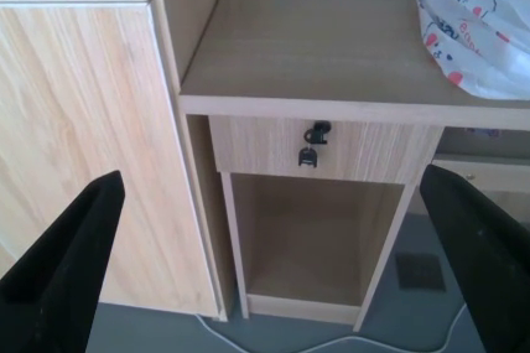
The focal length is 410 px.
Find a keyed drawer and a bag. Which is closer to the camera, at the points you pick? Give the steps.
Keyed drawer: pixel (374, 152), depth: about 52.9 cm
Bag: pixel (525, 36), depth: about 38.4 cm
Depths: 38.4 < 52.9
Closer: bag
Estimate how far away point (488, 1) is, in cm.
41.5
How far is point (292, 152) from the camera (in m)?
0.543
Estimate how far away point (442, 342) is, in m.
0.940
